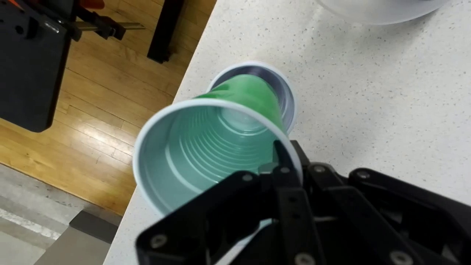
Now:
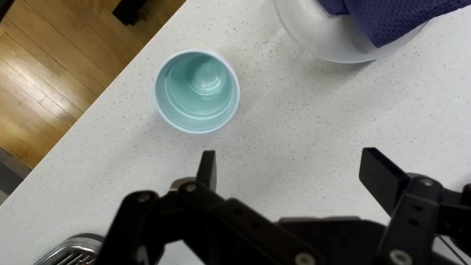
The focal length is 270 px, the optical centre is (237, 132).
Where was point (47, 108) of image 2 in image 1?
[119, 158]
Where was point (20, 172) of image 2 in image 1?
[114, 220]
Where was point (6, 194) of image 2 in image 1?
[108, 243]
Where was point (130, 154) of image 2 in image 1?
hidden
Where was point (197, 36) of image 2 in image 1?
[230, 50]
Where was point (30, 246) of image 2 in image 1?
out of view
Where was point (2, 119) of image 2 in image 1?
[87, 178]
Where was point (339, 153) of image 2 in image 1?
[429, 125]
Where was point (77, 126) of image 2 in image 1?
hidden
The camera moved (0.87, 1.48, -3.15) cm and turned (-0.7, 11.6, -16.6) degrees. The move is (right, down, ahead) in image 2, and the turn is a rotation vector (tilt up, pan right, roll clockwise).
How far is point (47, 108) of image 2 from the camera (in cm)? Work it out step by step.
Same point in image 1: (119, 158)
Lens distortion: small
With the camera's turn undone = (119, 158) rotated by (0.7, -11.6, 16.6) degrees = (45, 110)
Parallax in x = 45 - 47 = -2 px, too small to triangulate
Estimated depth ≈ 125.4 cm
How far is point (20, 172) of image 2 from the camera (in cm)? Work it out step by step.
Same point in image 1: (114, 220)
Lens distortion: small
With the camera's turn undone = (114, 220) rotated by (0.7, -11.6, 16.6) degrees = (18, 176)
Parallax in y = 176 - 172 = 4 px, too small to triangulate
Estimated depth ≈ 136.9 cm
